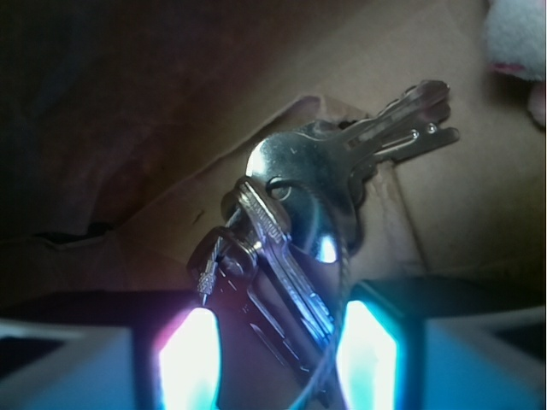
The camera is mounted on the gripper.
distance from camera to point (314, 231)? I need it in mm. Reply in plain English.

Point (314, 231) sits about 70 mm away.

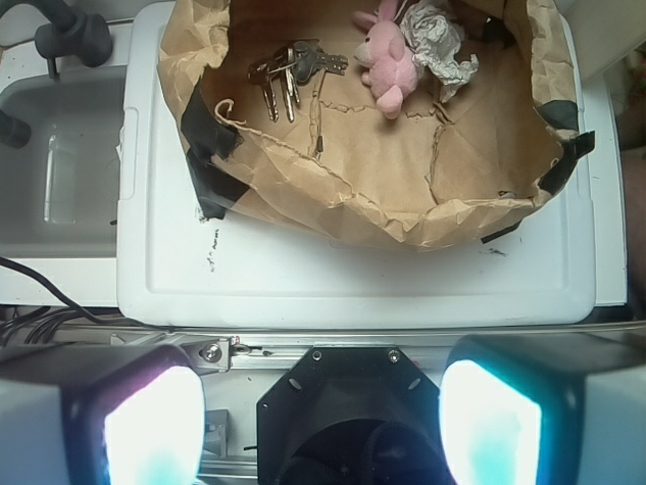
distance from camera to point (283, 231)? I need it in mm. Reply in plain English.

Point (283, 231) sits about 283 mm away.

